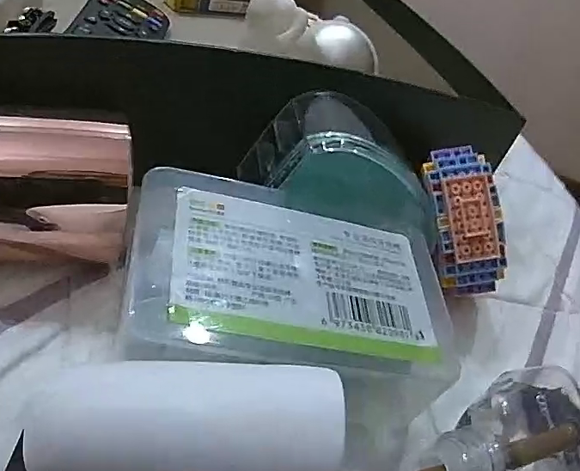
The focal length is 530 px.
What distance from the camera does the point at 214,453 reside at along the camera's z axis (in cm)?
7.6

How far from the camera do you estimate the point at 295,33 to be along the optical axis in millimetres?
221

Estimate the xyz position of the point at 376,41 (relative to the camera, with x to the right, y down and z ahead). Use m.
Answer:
(0.059, -0.120, 0.315)

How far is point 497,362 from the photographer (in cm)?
18.3

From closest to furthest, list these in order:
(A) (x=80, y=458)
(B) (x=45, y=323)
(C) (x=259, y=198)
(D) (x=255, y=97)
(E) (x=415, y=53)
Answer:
(A) (x=80, y=458), (B) (x=45, y=323), (C) (x=259, y=198), (D) (x=255, y=97), (E) (x=415, y=53)

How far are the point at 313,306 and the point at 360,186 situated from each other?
0.154ft

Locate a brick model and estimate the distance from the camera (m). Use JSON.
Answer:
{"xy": [466, 217], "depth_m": 0.169}

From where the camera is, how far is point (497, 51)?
1731 mm

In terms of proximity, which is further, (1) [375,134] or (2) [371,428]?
(1) [375,134]

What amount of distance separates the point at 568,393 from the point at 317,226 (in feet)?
0.315

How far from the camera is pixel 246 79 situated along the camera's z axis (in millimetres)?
162

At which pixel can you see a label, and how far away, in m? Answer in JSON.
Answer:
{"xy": [285, 278], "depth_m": 0.131}

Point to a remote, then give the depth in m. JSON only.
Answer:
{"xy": [118, 15], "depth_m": 0.238}

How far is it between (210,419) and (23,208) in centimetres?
7.8

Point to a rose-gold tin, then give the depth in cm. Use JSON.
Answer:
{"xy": [27, 196], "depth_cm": 12.0}

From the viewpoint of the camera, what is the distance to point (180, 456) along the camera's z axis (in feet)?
0.247

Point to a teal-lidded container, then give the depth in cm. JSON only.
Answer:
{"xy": [337, 149], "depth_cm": 15.4}

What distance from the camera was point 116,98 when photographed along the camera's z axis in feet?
0.499

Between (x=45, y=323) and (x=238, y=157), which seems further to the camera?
(x=238, y=157)

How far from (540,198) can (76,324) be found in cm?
27.7

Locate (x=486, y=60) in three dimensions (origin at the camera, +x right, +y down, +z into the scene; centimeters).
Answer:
(73.5, -62.5, 174.9)

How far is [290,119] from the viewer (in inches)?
6.36

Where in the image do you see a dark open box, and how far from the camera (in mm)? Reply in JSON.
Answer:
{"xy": [156, 88], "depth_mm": 155}
